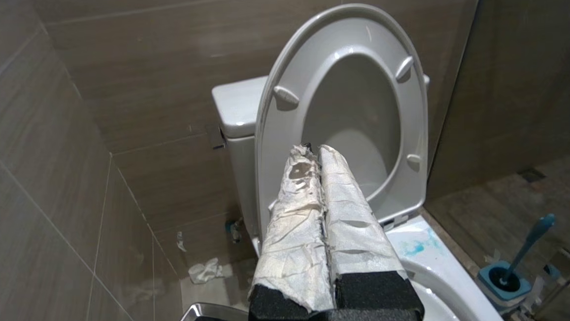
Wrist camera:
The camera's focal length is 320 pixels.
> the depth at the spot at (8, 82)?
Its depth is about 44.2 cm.
> Depth of the spot at (113, 233) from the viewer?
Estimated at 66.5 cm.
> how far the spot at (514, 236) from the spot at (8, 82)
About 116.7 cm.
> Along the viewing direction, how far away is the spot at (125, 215)?
Around 77.1 cm.
